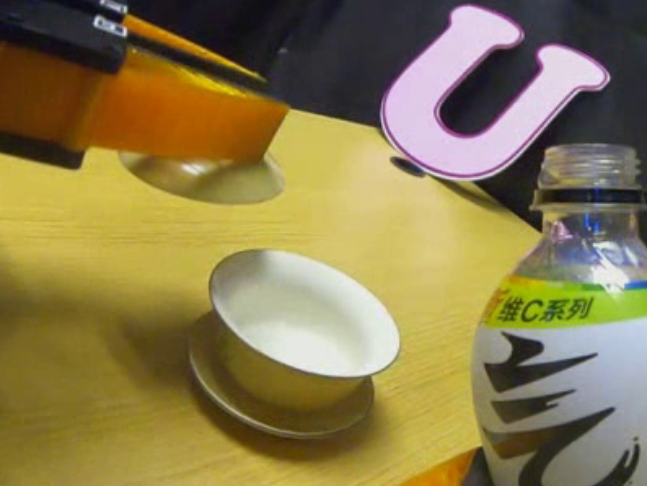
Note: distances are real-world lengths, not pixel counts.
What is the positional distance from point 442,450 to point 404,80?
0.69 m

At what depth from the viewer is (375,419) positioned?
0.925ft

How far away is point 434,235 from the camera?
1.949 feet

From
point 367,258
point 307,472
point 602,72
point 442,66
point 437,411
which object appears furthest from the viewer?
point 442,66

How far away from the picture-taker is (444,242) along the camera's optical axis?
584 mm

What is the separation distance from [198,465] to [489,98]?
0.71 meters

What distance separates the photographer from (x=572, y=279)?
0.327ft

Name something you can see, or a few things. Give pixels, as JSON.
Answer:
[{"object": "saucer", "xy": [274, 416]}, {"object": "open teacup", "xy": [300, 328]}]

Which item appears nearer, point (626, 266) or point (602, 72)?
point (626, 266)

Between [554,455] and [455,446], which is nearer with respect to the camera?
[554,455]

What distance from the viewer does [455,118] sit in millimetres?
790

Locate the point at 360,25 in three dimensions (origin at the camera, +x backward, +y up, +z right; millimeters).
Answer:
(-881, 433, 32)

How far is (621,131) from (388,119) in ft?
1.21

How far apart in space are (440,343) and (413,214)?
274mm

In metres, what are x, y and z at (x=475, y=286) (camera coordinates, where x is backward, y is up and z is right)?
(-0.502, -0.049, 0.150)

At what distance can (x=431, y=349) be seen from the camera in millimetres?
375

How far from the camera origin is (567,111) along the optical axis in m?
0.66

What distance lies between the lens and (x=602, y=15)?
60.8cm
